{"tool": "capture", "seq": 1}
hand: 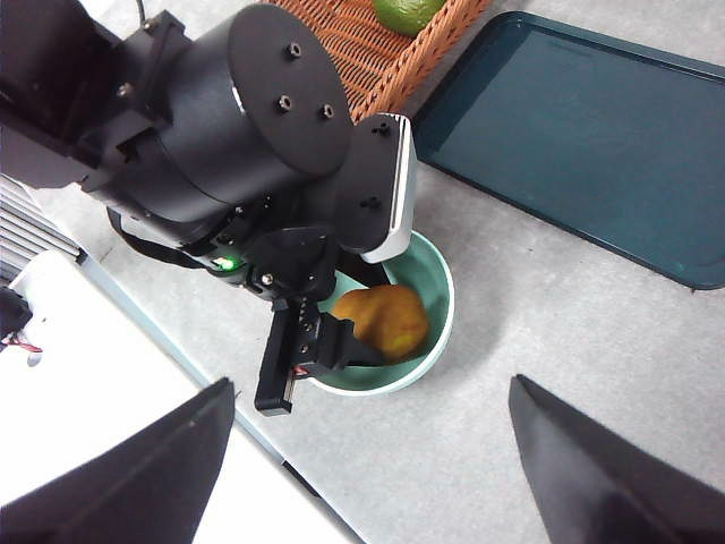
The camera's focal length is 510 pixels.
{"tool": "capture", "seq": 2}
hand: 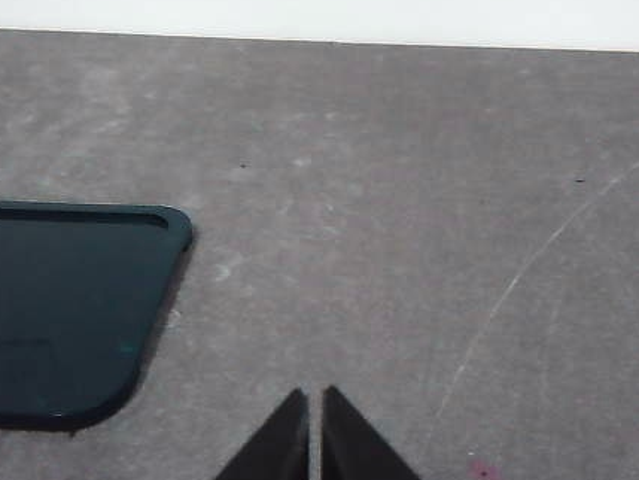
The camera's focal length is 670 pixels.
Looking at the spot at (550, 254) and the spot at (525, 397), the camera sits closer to the spot at (525, 397).
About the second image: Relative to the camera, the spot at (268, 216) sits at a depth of 40.5 cm.
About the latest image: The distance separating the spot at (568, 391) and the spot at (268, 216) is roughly 19.6 cm.
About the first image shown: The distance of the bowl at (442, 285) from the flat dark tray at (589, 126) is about 17.7 cm.
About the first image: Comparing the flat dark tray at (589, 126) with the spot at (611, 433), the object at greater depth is the flat dark tray at (589, 126).
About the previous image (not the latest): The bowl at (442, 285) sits 33.7 cm from the camera.
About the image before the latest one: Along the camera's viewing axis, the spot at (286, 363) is 25.8 cm out.
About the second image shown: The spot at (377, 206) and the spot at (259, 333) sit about 13.8 cm from each other.
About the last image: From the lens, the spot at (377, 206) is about 41.8 cm away.
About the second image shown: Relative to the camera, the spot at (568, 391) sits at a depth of 28.8 cm.
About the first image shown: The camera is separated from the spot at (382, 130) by 23.3 cm.
